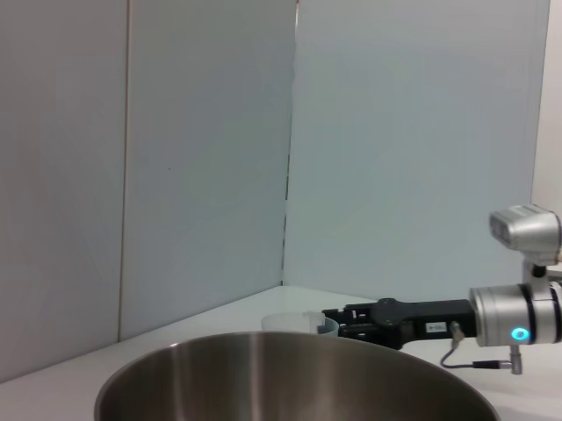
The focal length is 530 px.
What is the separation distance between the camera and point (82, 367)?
1.795 feet

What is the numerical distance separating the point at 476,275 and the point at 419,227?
0.357 ft

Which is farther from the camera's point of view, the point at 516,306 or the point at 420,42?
the point at 420,42

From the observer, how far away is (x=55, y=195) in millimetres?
530

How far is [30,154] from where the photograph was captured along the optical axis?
0.50m

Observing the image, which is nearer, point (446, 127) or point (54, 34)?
point (54, 34)

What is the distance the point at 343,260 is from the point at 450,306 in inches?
16.27

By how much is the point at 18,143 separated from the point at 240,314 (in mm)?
387

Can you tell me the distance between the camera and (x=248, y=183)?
2.717 ft

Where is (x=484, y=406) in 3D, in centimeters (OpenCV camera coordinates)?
(11.7, 10.9, 30.4)

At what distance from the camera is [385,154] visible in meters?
0.85

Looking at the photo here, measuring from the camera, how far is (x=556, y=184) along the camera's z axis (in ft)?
6.72

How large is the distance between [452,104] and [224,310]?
1.490 feet

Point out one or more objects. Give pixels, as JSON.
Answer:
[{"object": "cup", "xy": [294, 322]}]

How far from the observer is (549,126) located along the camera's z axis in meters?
2.05

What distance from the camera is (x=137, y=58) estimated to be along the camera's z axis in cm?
60.5

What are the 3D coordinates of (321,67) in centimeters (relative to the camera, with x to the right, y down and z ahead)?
(7.8, -24.4, 89.7)

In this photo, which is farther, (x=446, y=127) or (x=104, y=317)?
(x=446, y=127)
